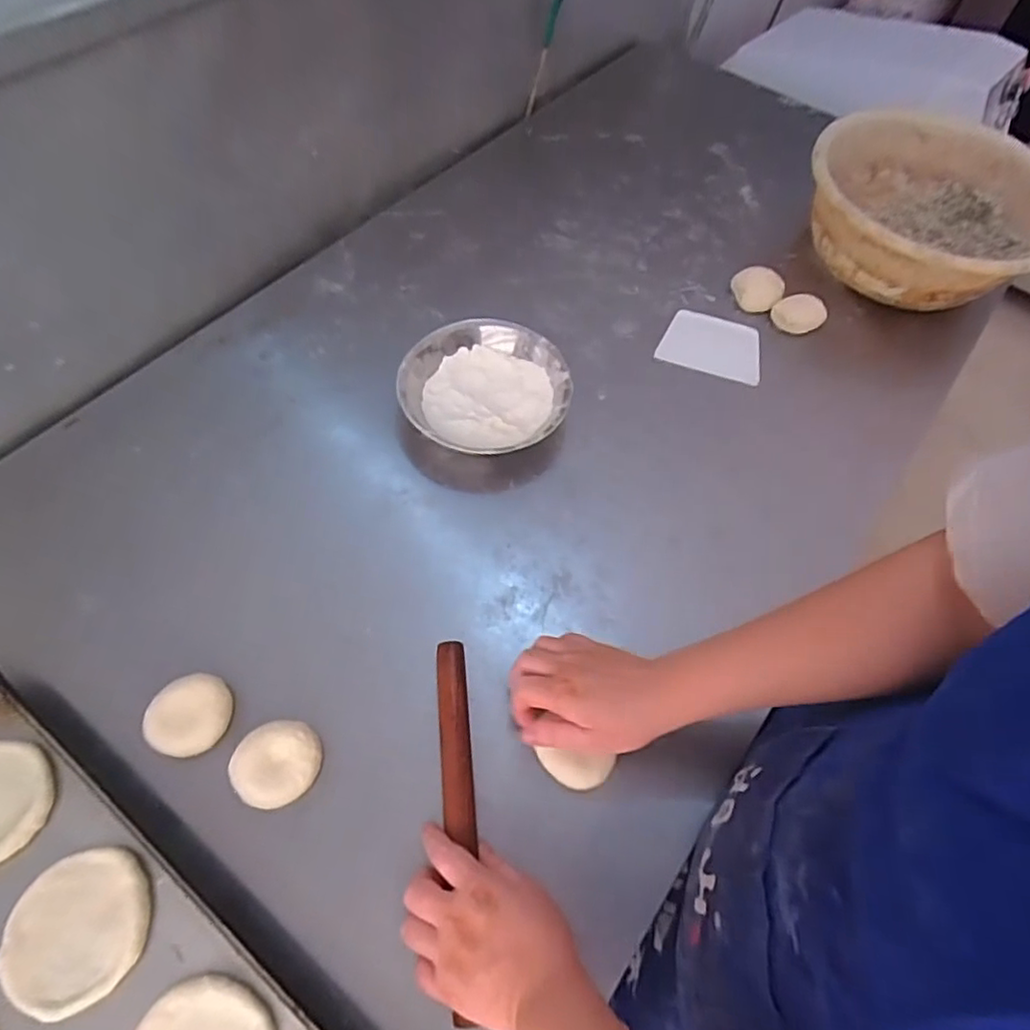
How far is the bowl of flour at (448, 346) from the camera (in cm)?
70.3
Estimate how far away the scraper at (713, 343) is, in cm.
79.4
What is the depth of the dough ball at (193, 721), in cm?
53.4
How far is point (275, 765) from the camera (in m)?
0.50
